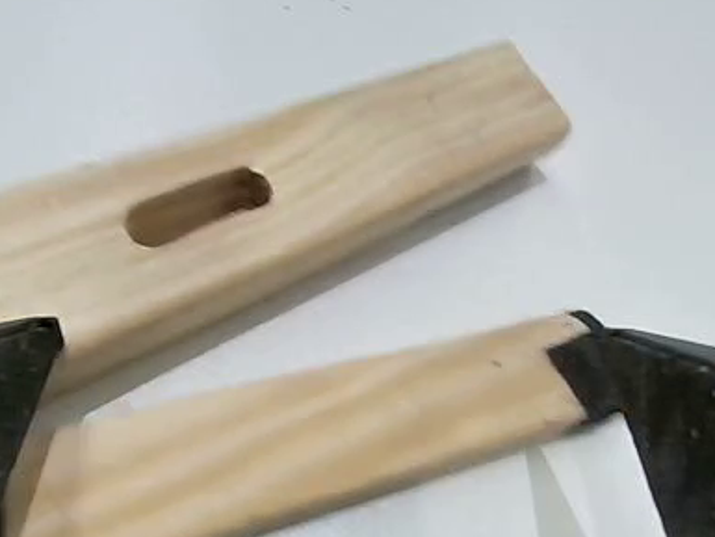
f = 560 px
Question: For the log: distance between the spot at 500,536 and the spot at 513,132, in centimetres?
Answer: About 10.9 cm

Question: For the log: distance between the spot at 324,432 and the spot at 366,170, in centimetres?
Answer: About 6.7 cm

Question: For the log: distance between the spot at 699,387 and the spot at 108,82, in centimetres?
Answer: About 16.5 cm

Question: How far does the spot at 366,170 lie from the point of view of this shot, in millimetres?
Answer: About 142 mm

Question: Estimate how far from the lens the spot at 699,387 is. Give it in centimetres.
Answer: About 7.4 cm

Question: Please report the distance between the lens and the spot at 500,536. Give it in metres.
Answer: About 0.108 m

